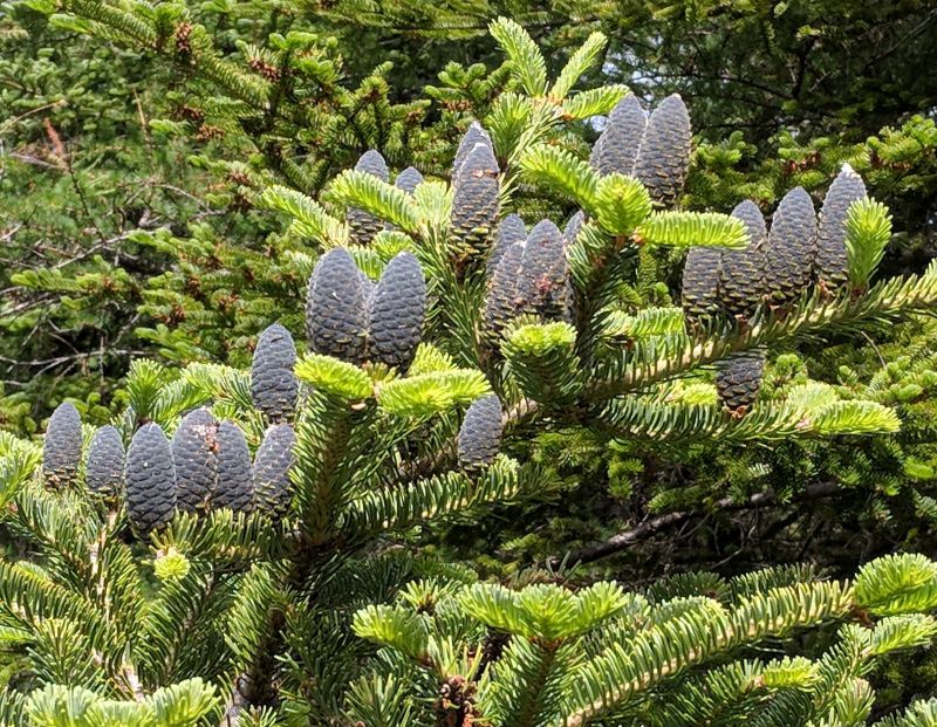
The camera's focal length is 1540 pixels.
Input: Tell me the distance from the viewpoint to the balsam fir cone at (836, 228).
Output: 0.776 m
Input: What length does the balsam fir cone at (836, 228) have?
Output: 0.063 m
